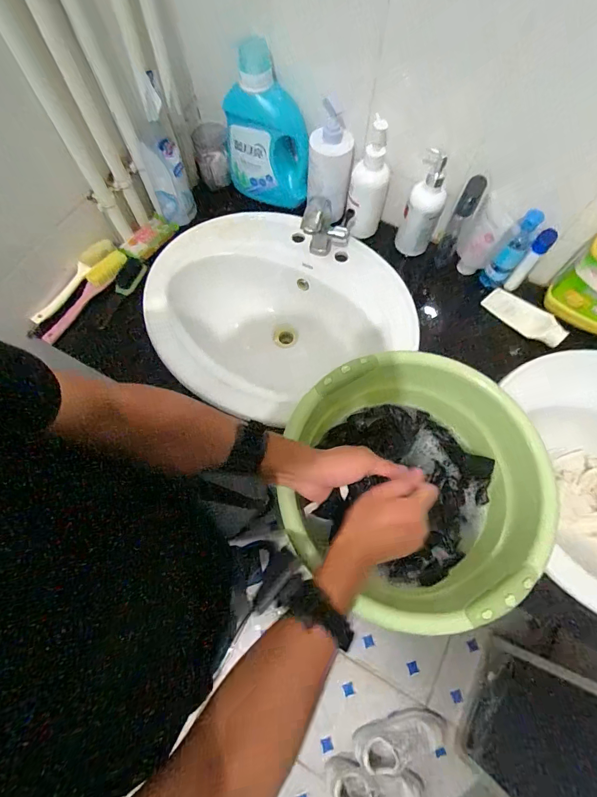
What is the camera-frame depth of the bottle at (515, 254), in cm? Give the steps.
Edge pixels: (541, 210), (483, 287)
Physical span parallel to the image plane ≈ 17.6 cm
Span in the image = √((541 - 483)² + (287 - 210)²) = 96 px
Focal length ≈ 380 px
Depth = focal length · physical span / span in the image = 380 · 17.6 / 96 = 69.7 cm
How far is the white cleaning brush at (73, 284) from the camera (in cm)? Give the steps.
Edge pixels: (109, 239), (32, 325)
Physical span parallel to the image plane ≈ 22.3 cm
Span in the image = √((109 - 32)² + (325 - 239)²) = 115 px
Depth = focal length · physical span / span in the image = 380 · 22.3 / 115 = 73.7 cm
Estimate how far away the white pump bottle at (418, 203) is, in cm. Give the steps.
Edge pixels: (444, 155), (405, 257)
Physical span parallel to the image plane ≈ 20.6 cm
Span in the image = √((444 - 405)² + (257 - 155)²) = 109 px
Depth = focal length · physical span / span in the image = 380 · 20.6 / 109 = 71.8 cm
